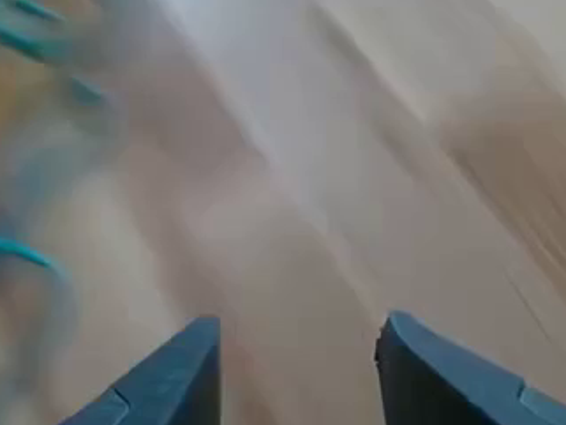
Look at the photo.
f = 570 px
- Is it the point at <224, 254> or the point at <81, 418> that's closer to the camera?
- the point at <81, 418>
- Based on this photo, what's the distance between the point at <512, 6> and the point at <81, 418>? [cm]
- 17.7 centimeters
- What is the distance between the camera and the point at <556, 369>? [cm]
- 13.7 centimeters
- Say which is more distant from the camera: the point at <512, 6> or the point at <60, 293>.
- the point at <512, 6>
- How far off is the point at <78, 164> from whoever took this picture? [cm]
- 17.0 centimeters
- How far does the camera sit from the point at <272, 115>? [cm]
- 17.3 centimeters
